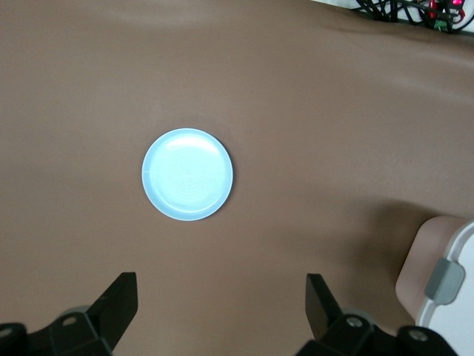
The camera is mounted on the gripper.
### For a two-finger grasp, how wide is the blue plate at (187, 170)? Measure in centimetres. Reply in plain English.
To fit around the blue plate at (187, 170), the fingers should spread 18.4 cm.

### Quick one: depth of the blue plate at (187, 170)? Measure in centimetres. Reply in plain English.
The distance from the camera to the blue plate at (187, 170) is 58.4 cm.

